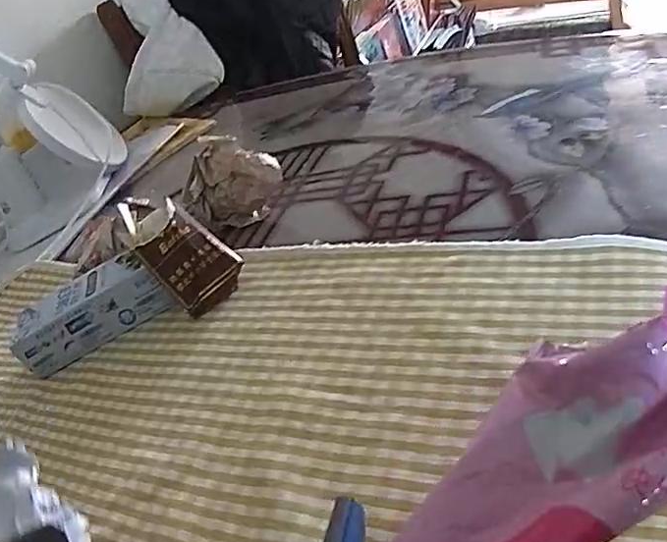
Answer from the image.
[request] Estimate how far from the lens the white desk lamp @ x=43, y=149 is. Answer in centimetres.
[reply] Estimated at 65.2 cm.
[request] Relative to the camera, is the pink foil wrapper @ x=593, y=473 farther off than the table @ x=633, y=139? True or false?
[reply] false
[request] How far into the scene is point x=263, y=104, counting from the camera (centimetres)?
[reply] Depth: 75.0 cm.
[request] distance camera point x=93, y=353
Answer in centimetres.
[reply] Roughly 40.9 cm.
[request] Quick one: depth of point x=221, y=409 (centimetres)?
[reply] Around 31.5 cm.
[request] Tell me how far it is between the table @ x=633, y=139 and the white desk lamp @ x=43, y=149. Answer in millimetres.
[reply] Estimated: 617 mm.
